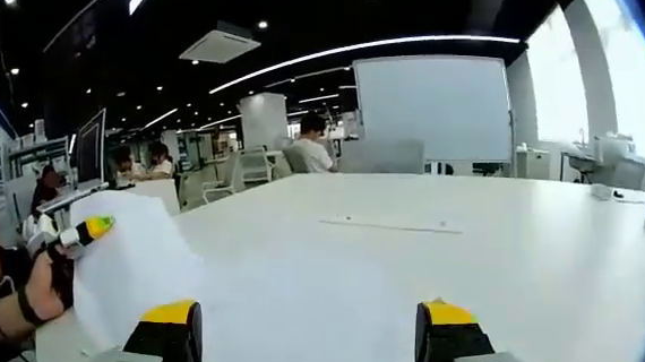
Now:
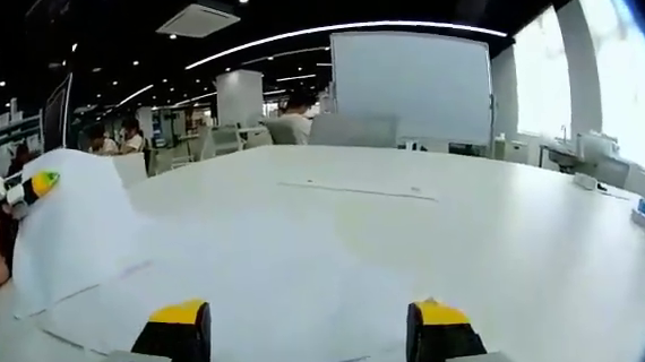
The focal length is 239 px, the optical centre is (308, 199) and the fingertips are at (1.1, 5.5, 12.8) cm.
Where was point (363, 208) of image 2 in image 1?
[396, 243]
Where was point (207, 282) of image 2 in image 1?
[254, 313]
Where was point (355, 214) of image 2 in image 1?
[389, 249]
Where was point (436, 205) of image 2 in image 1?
[463, 233]
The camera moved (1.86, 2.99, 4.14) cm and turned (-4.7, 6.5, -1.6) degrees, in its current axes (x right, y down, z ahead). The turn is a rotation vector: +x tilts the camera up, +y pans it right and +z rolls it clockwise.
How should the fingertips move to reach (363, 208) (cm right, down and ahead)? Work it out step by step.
Match in image 1: (396, 243)
Lens distortion: too large to triangulate
Estimated depth ≈ 31.8 cm
Right of the camera ≈ 7.5 cm
Down from the camera ≈ 1.3 cm
Offset = (right, down, depth) - fingertips = (7.5, 1.3, 31.8) - (1.1, 5.5, 12.8) = (6.4, -4.2, 19.0) cm
Between the fingers? no
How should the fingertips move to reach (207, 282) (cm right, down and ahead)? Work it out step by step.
Match in image 1: (254, 313)
Lens distortion: too large to triangulate
Estimated depth ≈ 17.6 cm
Right of the camera ≈ -8.3 cm
Down from the camera ≈ 6.9 cm
Offset = (right, down, depth) - fingertips = (-8.3, 6.9, 17.6) - (1.1, 5.5, 12.8) = (-9.4, 1.4, 4.8) cm
Between the fingers? no
